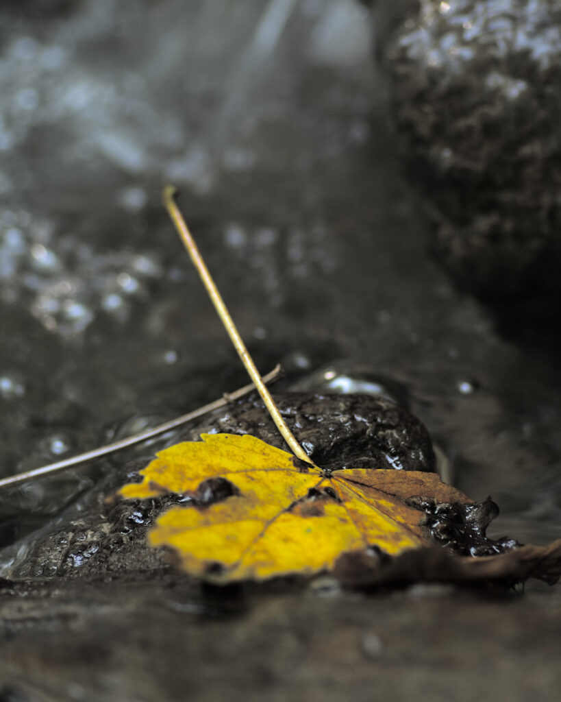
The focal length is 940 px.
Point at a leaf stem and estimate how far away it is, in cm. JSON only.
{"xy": [229, 320], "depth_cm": 24.6}
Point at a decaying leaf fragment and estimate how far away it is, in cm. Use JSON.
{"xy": [279, 509], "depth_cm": 18.5}
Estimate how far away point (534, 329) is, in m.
0.32
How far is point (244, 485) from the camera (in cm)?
18.9
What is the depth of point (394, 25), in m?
0.31
